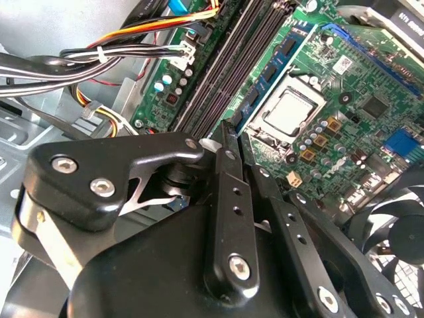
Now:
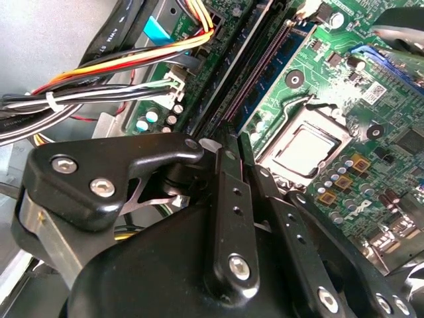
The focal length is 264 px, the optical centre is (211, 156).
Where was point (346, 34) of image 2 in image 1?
[319, 16]
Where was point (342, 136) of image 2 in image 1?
[319, 100]
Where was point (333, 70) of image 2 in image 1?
[310, 45]
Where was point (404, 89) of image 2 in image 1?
[366, 62]
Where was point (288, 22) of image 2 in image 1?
[274, 4]
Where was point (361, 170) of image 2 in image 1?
[334, 130]
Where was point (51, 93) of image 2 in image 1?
[101, 47]
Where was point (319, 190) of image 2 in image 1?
[301, 147]
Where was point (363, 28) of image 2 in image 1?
[332, 12]
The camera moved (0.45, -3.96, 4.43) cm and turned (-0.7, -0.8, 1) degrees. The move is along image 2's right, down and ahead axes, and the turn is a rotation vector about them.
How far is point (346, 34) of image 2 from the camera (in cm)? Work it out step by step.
Match in image 1: (319, 16)
Lens distortion: small
With the camera's turn undone = (319, 16) rotated by (0.7, 0.8, -1) degrees = (322, 9)
Parallax in y = 9 - 34 = -25 px
Pixels from centre = 9 - 156 = -147 px
Depth = (focal length * move down - pixels from centre * move ahead) / parallax = (264 * (-3.96) - (-147) * 4.43) / (-25) = (-1045.44 - (-651.21)) / (-25) = -394.23 / (-25) = 15.8 cm
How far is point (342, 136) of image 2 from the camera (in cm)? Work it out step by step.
Match in image 1: (319, 100)
Lens distortion: small
With the camera's turn undone = (319, 100) rotated by (0.7, 0.8, -1) degrees = (323, 94)
Parallax in y = 94 - 136 = -42 px
Pixels from centre = 94 - 156 = -62 px
Depth = (focal length * move down - pixels from centre * move ahead) / parallax = (264 * (-3.96) - (-62) * 4.43) / (-42) = (-1045.44 - (-274.66)) / (-42) = -770.78 / (-42) = 18.4 cm
